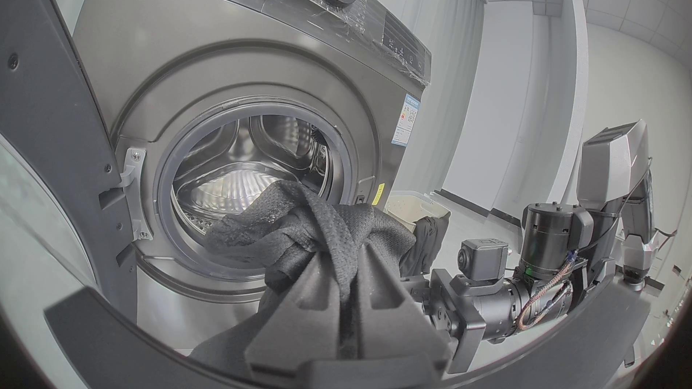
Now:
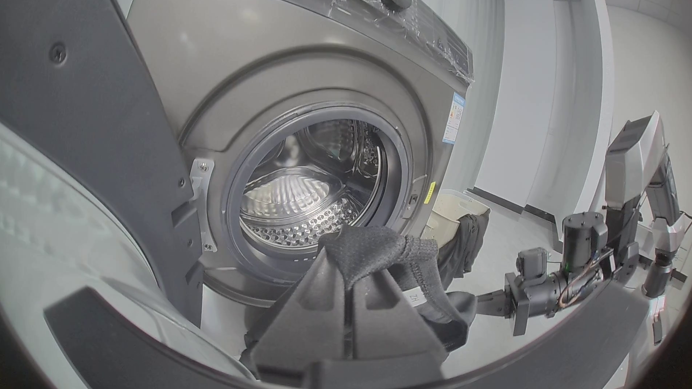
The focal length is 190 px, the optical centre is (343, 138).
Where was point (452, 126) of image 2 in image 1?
[404, 128]
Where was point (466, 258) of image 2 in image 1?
[423, 260]
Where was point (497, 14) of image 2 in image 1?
[474, 24]
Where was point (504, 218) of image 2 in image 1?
[470, 220]
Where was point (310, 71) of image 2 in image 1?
[241, 65]
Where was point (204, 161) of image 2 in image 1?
[137, 150]
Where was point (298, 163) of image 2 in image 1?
[251, 159]
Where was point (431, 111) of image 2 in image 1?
[377, 111]
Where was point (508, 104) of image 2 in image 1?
[478, 110]
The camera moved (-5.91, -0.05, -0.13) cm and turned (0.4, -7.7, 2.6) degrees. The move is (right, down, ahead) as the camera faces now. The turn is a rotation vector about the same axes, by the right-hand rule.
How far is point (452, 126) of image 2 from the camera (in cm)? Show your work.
Same point in image 1: (404, 128)
Lens distortion: too large to triangulate
Estimated depth ≈ 39.9 cm
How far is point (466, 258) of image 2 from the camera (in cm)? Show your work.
Same point in image 1: (423, 260)
Lens distortion: too large to triangulate
Estimated depth ≈ 57.8 cm
